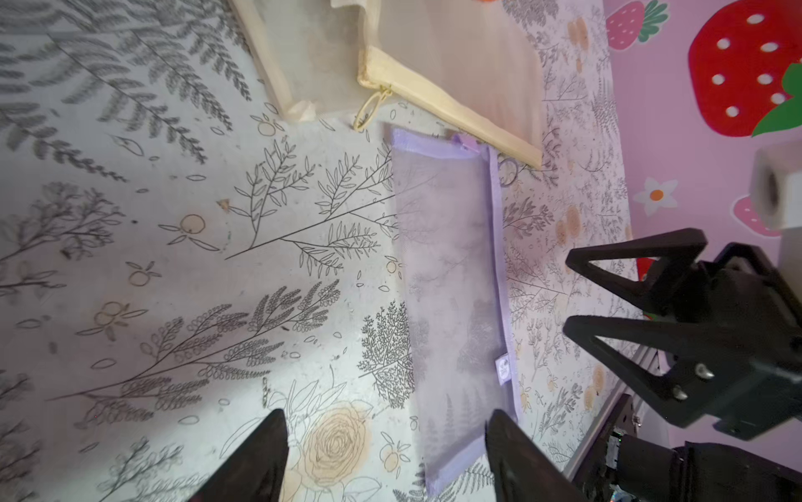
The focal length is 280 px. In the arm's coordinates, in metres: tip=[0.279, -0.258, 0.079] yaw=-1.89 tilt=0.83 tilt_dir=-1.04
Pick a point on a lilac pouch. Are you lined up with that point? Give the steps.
Lilac pouch: pixel (444, 173)
Where the gripper would land if lowered straight down: (316, 374)
Gap right in the picture ≈ 0.093 m
Gap up in the picture ≈ 0.126 m
Picture right, in the arm's axes = (cos(yaw), sin(yaw)) = (cos(-1.89), sin(-1.89)) = (-0.314, -0.949)
Picture up, in the arm's axes = (-sin(yaw), cos(yaw)) = (0.949, -0.314)
Move = gap right × picture right + gap up × picture up = 0.093 × (-0.314, -0.949) + 0.126 × (0.949, -0.314) = (0.090, -0.128) m
Goal = tip + move = (0.279, -0.258) + (0.090, -0.128) = (0.369, -0.386) m
Length of the move = √(0.090² + (-0.128)²) = 0.156 m
Lined up (within 0.02 m)? 0.156 ≥ 0.02, so no
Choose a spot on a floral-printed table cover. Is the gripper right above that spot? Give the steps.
Floral-printed table cover: pixel (201, 269)
Where the gripper would land if lowered straight down: (316, 374)
Gap right in the picture ≈ -0.055 m
Gap up in the picture ≈ 0.050 m
Picture right, in the arm's axes = (cos(yaw), sin(yaw)) = (cos(-1.89), sin(-1.89)) = (-0.314, -0.949)
Picture up, in the arm's axes = (-sin(yaw), cos(yaw)) = (0.949, -0.314)
Move = gap right × picture right + gap up × picture up = -0.055 × (-0.314, -0.949) + 0.050 × (0.949, -0.314) = (0.065, 0.036) m
Goal = tip + move = (0.279, -0.258) + (0.065, 0.036) = (0.344, -0.222) m
Length of the move = √(0.065² + 0.036²) = 0.074 m
Lined up (within 0.02 m)? 0.074 ≥ 0.02, so no
